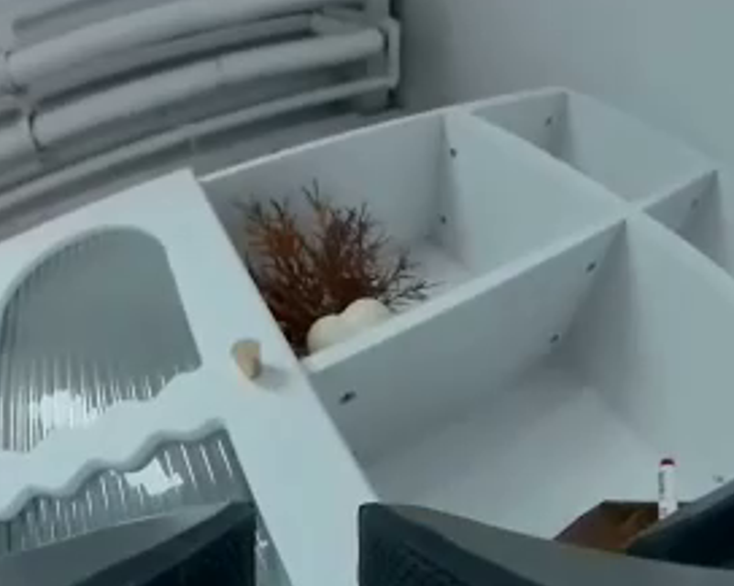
**How far is the spot at 222,422 from me, looking through this camera? Roughly is fine. Answer in a sentence.**
The estimated depth of the spot at 222,422 from the camera is 0.23 m.

**What is the distance between the spot at 584,506 and the spot at 306,201, measured point to point? Roughly is fine. Answer in a sentence.**
In the real scene, the spot at 584,506 and the spot at 306,201 are separated by 0.53 m, point to point.

**Please report the distance between the lens and the spot at 465,98. Roughly is fine. Answer in a sentence.**
Along the camera's viewing axis, the spot at 465,98 is 1.18 m out.

**Depth to the spot at 44,17, please. Roughly is fine. Answer in a sentence.**
The distance between the lens and the spot at 44,17 is 0.85 m.

**Checking: how far is the spot at 584,506 from my camera right now? Roughly is fine. Answer in a sentence.**
Seen from the camera, the spot at 584,506 lies at a depth of 0.44 m.

**Which is farther away in this picture, the spot at 678,428 or the spot at 109,347? Answer in a sentence.**
Between the spot at 678,428 and the spot at 109,347, the one lying at greater depth is the spot at 678,428.

**Depth to the spot at 306,201, please. Roughly is fine. Answer in a sentence.**
In camera coordinates, the spot at 306,201 has a depth of 0.57 m.

